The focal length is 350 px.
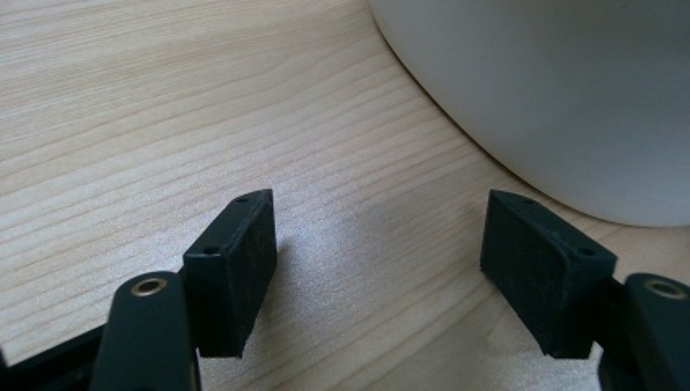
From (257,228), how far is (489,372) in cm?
7.0

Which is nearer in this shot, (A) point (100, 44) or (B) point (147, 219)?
(B) point (147, 219)

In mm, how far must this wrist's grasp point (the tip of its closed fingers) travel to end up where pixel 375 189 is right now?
11

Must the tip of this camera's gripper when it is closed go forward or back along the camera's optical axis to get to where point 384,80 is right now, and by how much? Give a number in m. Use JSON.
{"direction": "forward", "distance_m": 0.032}

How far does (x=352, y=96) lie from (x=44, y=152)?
0.374 feet

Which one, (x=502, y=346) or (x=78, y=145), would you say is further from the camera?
(x=78, y=145)

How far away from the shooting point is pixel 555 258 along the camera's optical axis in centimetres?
6.7

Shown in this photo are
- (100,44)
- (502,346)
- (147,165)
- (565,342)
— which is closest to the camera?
(565,342)

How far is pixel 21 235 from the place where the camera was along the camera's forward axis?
0.11 metres

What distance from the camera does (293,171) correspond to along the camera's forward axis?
0.402ft

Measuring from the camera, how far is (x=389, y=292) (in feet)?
0.34

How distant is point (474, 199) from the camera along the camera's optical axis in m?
0.12

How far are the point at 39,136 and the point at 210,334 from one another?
11.6cm

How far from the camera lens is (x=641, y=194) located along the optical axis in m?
0.10

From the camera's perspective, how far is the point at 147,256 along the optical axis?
0.11 meters

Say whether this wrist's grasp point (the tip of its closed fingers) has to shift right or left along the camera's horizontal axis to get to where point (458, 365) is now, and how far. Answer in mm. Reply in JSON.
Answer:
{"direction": "right", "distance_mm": 20}

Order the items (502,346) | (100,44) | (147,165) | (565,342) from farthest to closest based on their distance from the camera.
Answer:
(100,44), (147,165), (502,346), (565,342)

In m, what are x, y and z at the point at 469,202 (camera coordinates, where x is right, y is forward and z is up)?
(0.041, 0.117, -0.002)

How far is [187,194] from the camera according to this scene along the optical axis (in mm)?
118

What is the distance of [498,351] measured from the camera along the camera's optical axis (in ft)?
0.31

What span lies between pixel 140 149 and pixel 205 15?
0.260 ft

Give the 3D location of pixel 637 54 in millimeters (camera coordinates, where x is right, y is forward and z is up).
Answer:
(59, 71, 28)

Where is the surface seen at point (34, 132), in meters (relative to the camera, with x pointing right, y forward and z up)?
(-0.115, 0.130, 0.023)

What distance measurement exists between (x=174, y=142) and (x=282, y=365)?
86 millimetres

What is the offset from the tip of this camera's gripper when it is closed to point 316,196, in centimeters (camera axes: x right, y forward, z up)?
(-1.9, 0.4, 0.7)

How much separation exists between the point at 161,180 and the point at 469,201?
10.4 cm

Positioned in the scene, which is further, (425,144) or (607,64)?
(425,144)
